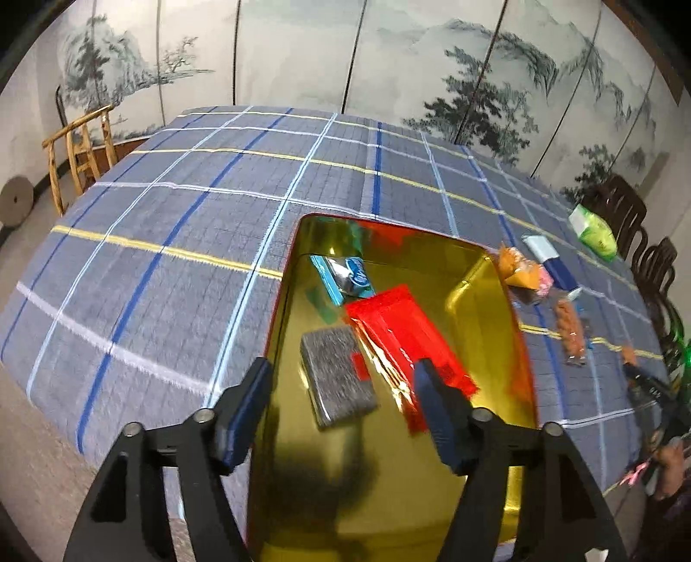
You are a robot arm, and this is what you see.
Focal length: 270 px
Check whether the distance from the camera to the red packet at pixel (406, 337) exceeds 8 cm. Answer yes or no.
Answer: yes
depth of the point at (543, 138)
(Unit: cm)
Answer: about 83.6 cm
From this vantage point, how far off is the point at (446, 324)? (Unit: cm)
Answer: about 22.3 cm
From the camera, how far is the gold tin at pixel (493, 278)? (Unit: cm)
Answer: about 20.8 cm
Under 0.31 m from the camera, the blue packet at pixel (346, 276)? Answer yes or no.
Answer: yes
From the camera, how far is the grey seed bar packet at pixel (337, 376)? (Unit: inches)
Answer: about 6.1 in
